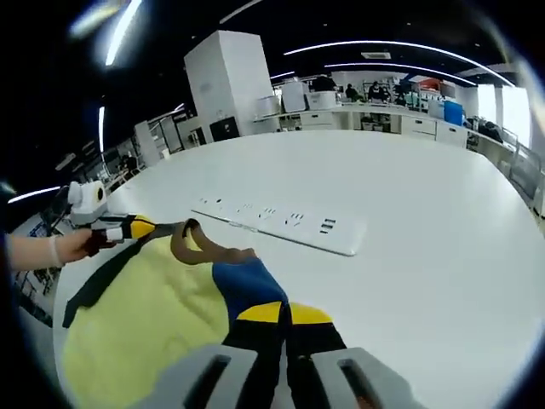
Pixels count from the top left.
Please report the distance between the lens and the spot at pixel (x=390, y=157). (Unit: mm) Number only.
337
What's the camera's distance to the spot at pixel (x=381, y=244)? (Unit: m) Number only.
0.163
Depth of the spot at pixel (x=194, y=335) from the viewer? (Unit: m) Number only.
0.113
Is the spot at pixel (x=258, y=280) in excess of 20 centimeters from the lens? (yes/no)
No
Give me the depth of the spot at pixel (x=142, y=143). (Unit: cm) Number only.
398.9
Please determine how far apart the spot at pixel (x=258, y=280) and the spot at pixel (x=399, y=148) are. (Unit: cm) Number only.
47.5
